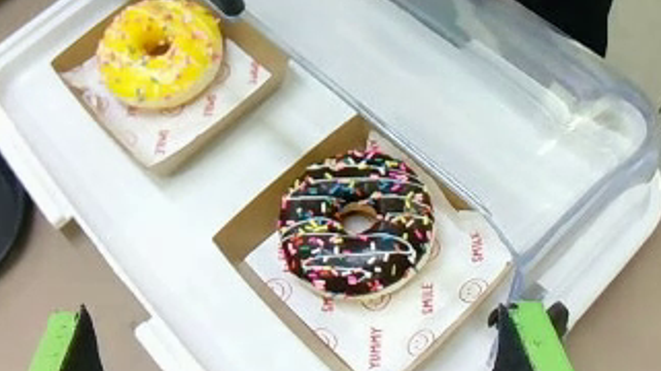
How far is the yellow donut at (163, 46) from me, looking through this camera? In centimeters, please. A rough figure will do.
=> Close to 53 centimeters.
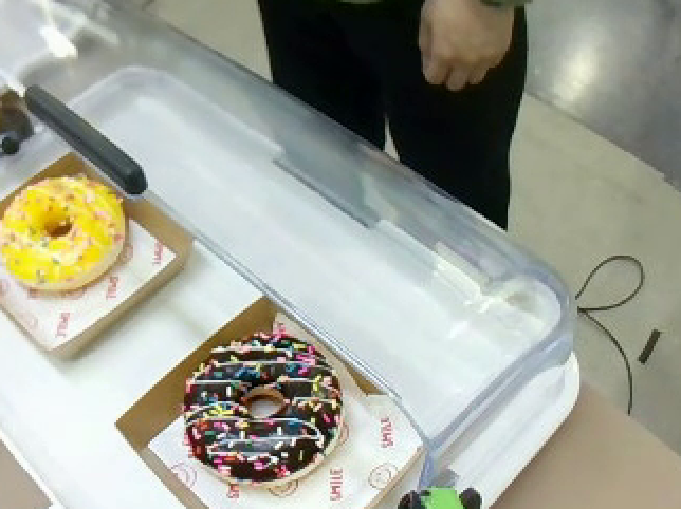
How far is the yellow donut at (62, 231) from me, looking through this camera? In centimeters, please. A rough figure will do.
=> Close to 53 centimeters.
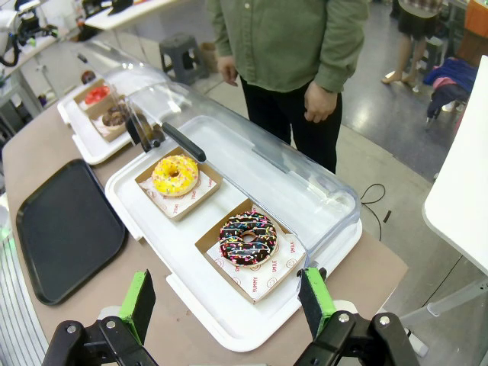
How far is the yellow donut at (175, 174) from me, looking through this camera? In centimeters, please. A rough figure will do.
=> Close to 53 centimeters.
